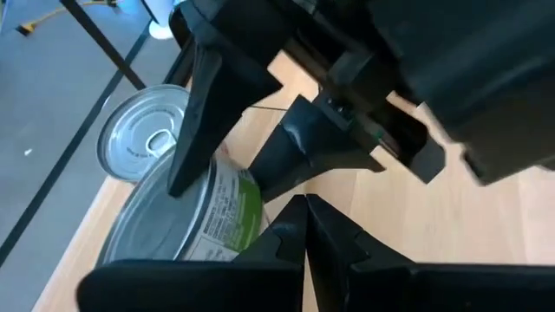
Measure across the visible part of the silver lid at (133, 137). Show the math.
Real span ≈ 8.4 cm
Edges: (104, 168), (182, 88)
Apparent span = √((182 − 104)² + (168 − 88)²) = 112 px
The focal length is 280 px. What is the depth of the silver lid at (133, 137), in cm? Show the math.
Distance = focal length × real span / apparent span = 280 × 8.4 / 112 = 21.0 cm
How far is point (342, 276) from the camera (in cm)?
6.6
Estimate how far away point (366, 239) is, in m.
0.069
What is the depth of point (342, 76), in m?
0.099
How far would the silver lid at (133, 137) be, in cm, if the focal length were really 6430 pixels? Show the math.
Distance = focal length × real span / apparent span = 6430 × 8.4 / 112 = 482.2 cm
